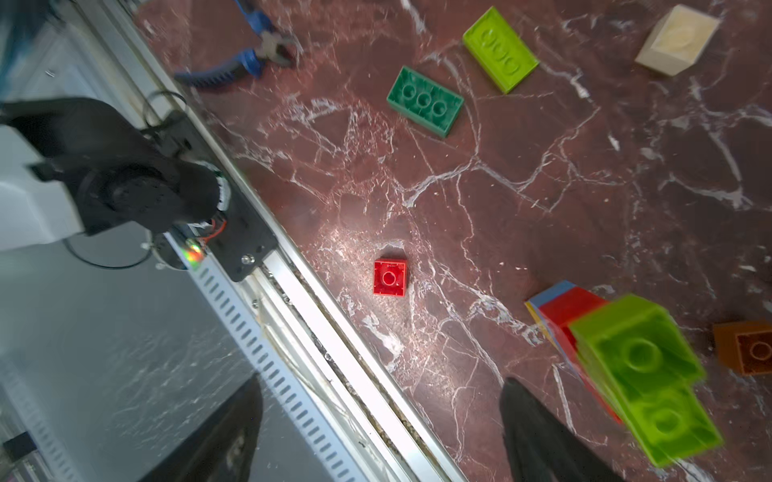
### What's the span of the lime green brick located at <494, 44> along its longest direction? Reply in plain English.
Around 6.5 cm long.

